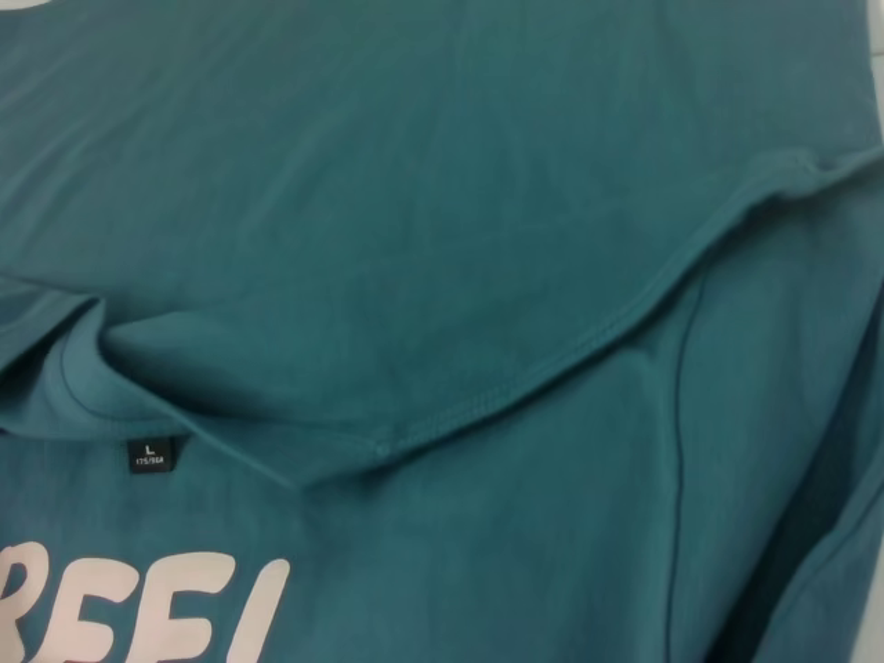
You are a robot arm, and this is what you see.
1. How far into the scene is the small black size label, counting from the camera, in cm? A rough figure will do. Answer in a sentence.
I'd estimate 31 cm.
